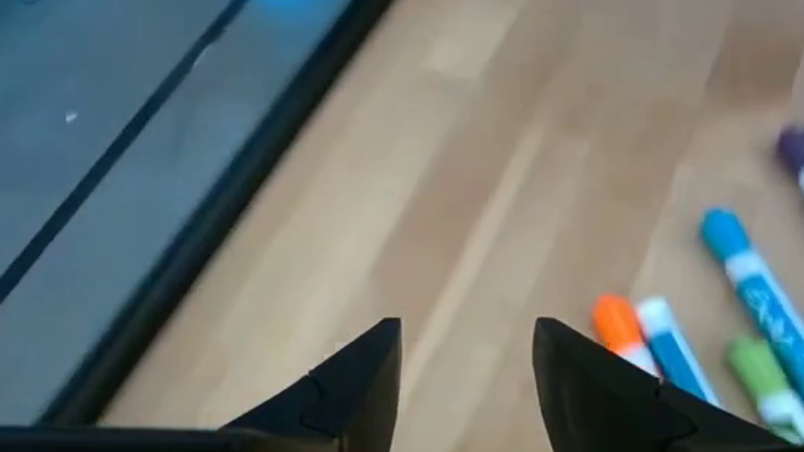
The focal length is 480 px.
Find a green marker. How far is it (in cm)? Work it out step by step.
Pixel: (754, 363)
Edge pixels: (754, 404), (788, 384)
Span in the image = √((788 − 754)² + (404 − 384)²) = 39 px
Physical span ≈ 1.7 cm
Distance = focal length × physical span ÷ span in the image = 480 × 1.7 ÷ 39 = 20.9 cm
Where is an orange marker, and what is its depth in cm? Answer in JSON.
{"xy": [614, 312], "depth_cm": 23.8}
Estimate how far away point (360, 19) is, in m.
0.37
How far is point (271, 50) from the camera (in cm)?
172.2
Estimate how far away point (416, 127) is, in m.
0.33
